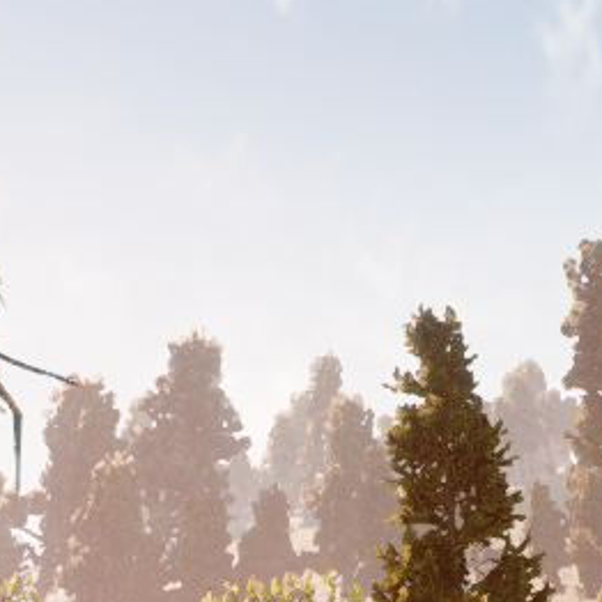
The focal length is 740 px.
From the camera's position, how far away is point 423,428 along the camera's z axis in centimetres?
2854

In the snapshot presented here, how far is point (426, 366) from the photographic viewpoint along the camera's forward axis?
30.0 meters

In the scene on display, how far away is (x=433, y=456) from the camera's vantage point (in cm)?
3018

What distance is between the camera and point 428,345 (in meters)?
30.5

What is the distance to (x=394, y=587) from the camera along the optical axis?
26.8 meters

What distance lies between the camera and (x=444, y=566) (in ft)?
83.3

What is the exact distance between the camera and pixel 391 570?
26.9 metres

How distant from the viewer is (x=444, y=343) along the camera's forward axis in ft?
102
